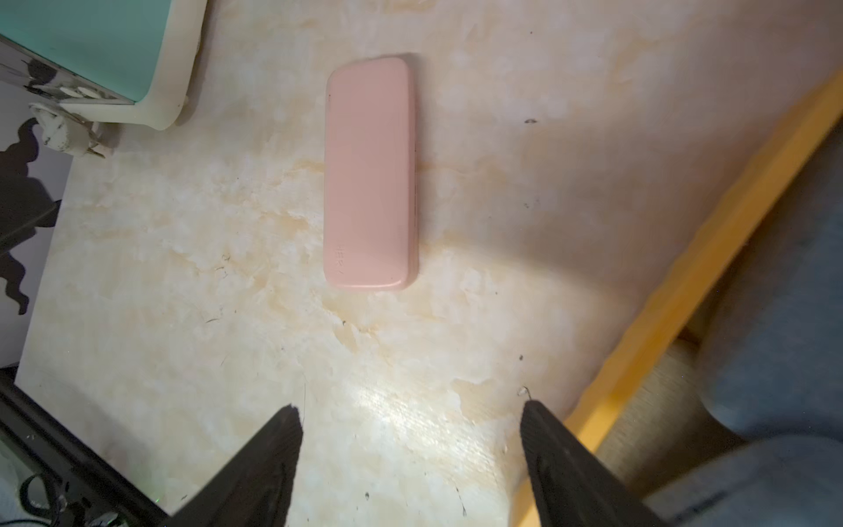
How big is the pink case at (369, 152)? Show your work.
Actual size ~ 16.3 cm
Endpoints: (369, 59), (371, 289)
Size in pixels = sqrt((371 - 369)**2 + (289 - 59)**2) = 230 px
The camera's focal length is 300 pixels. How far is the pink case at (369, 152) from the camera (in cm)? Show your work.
Distance from the camera = focal length * actual size / size in pixels = 300 * 16.3 / 230 = 21.3 cm
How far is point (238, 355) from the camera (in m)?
0.276
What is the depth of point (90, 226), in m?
0.356
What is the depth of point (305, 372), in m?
0.254
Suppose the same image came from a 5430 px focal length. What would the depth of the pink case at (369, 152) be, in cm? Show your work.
Distance from the camera = focal length * actual size / size in pixels = 5430 * 16.3 / 230 = 384.8 cm
